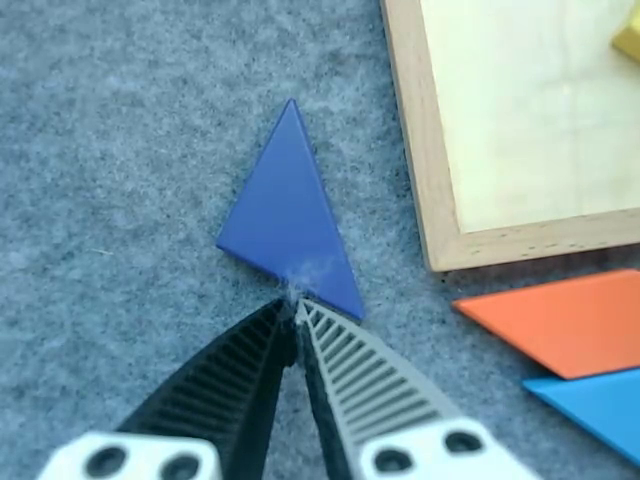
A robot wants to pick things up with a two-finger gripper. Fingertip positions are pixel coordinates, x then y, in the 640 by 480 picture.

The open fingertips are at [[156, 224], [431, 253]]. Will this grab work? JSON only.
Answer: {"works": false, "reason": "blocked"}

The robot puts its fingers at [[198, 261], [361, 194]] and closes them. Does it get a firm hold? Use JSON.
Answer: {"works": true}

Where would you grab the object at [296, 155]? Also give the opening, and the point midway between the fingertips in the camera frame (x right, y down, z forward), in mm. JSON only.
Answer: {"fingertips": [[186, 253], [369, 192]], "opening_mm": 55, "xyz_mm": [-12, -5, 128]}

